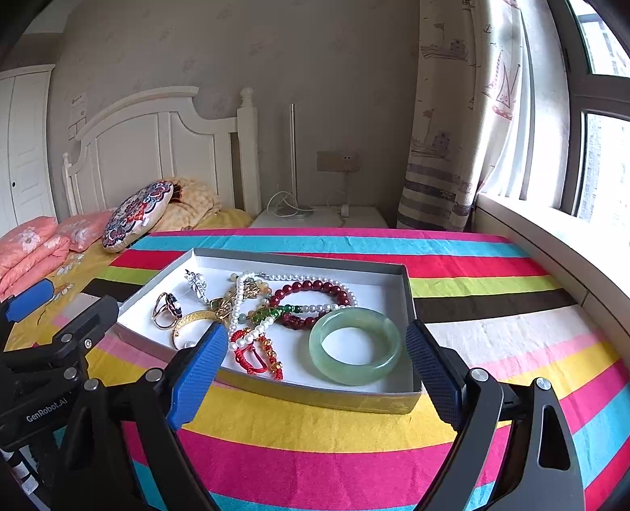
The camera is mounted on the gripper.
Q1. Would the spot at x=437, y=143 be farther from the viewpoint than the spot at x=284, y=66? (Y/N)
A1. N.

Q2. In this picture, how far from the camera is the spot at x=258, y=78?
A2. The z-distance from the camera to the spot at x=258, y=78 is 871 mm.

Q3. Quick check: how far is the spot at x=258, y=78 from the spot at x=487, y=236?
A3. The vector from the spot at x=258, y=78 to the spot at x=487, y=236 has a length of 1057 mm.

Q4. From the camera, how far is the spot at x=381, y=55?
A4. In camera coordinates, the spot at x=381, y=55 has a depth of 788 mm.

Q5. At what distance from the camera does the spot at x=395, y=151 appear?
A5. The distance from the camera to the spot at x=395, y=151 comes out to 985 mm.

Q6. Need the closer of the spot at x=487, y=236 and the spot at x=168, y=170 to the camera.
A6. In the comparison between the spot at x=487, y=236 and the spot at x=168, y=170, the closer to the camera is the spot at x=487, y=236.

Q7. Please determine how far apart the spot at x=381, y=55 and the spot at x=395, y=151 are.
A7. The straight-line distance between the spot at x=381, y=55 and the spot at x=395, y=151 is 462 mm.

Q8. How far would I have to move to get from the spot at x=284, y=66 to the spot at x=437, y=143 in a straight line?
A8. Measured in 3D, the distance from the spot at x=284, y=66 to the spot at x=437, y=143 is 719 mm.

